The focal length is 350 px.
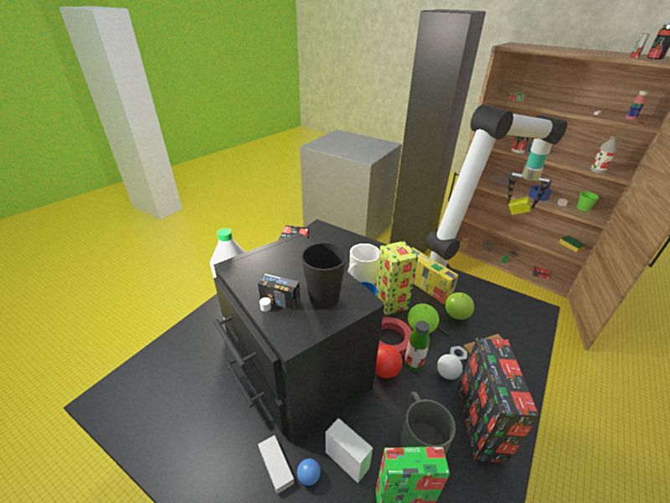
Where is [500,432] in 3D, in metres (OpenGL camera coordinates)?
(0.296, -0.324, -0.630)

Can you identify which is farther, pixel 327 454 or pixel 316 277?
pixel 327 454

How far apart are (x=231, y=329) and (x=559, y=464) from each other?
1.41m

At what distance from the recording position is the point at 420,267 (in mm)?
1062

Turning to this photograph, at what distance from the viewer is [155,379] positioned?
0.83 metres

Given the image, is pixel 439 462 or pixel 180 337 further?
pixel 180 337

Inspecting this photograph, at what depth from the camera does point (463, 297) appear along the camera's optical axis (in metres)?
0.97

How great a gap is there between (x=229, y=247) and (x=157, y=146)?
217.2 cm

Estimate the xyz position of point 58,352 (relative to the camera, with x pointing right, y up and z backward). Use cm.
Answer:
(-137.2, -50.0, -174.9)

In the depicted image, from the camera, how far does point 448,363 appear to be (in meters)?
0.81

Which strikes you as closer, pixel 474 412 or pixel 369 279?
pixel 474 412

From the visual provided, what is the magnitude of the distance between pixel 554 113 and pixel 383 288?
4.771 ft

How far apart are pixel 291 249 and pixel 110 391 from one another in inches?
20.64

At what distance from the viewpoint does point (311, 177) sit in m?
2.39

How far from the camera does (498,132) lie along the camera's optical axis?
88.5 centimetres

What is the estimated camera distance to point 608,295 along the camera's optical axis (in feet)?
5.55

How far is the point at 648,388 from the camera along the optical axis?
164.2cm
